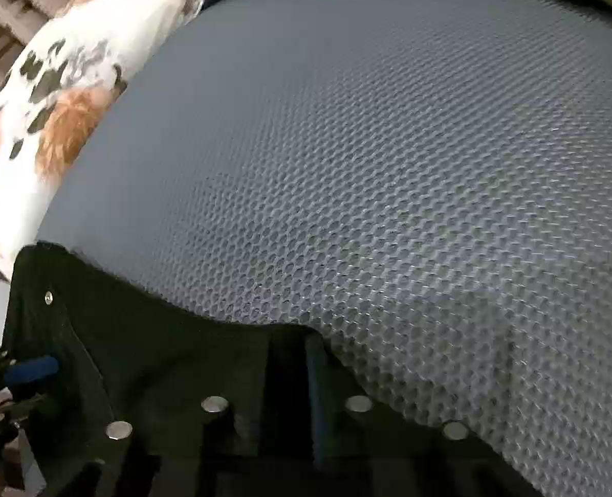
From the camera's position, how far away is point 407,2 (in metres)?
0.193

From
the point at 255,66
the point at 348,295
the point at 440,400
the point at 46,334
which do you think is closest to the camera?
the point at 440,400

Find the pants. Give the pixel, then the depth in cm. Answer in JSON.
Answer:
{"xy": [169, 365], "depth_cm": 14.1}

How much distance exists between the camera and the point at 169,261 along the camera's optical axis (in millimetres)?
187

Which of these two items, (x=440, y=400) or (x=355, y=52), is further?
(x=355, y=52)

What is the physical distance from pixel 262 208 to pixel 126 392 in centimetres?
12.9

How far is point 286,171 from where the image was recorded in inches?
6.77

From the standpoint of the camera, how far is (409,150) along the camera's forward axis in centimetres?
14.5

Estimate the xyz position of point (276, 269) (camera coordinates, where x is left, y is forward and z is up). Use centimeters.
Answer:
(1.4, 15.1, -1.0)

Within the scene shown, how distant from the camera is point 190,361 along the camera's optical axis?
13.9cm

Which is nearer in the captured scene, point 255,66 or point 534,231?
point 534,231

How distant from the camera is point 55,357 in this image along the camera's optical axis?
0.544ft

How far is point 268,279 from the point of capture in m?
0.152

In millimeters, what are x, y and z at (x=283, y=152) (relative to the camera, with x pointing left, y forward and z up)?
(13, 179, 56)

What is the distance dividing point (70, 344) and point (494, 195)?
26.0 cm

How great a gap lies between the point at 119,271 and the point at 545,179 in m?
0.273

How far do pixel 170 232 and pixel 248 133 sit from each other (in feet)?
0.278

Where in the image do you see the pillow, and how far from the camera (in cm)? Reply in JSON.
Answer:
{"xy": [51, 120], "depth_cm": 34.9}

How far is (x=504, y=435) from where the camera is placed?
0.279ft
